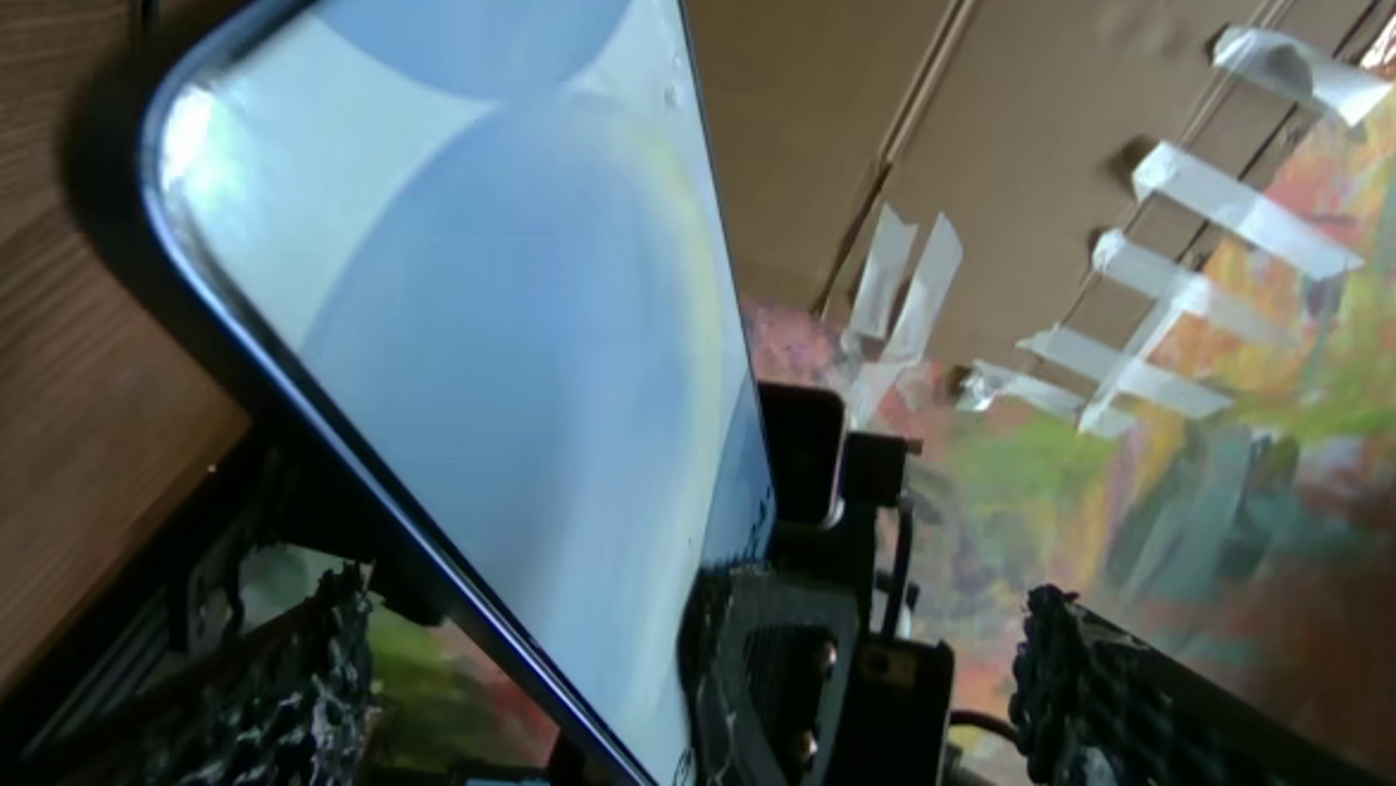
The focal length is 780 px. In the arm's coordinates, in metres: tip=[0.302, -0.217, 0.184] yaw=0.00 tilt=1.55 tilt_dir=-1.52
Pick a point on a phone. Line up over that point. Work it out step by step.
Phone: pixel (403, 170)
Going straight down, the gripper lands at: (558, 593)
Offset right in the picture ≈ 0.047 m (as if seen from straight overhead; perspective puts the point's pixel left of the landing spot)
Offset up in the picture ≈ 0.010 m
Picture right, in the arm's axes = (cos(yaw), sin(yaw)) = (cos(0.00), sin(0.00)) = (1.000, 0.000)
Picture up, in the arm's axes = (-sin(yaw), cos(yaw)) = (0.000, 1.000)
Move = offset right × picture right + offset up × picture up = 0.047 × (1.000, 0.000) + 0.010 × (0.000, 1.000) = (0.047, 0.010) m
Goal = tip + move = (0.302, -0.217) + (0.047, 0.010) = (0.349, -0.207) m
Length of the move = √(0.047² + 0.010²) = 0.048 m
Lined up before moving (within 0.02 m)? 0.048 ≥ 0.02, so no
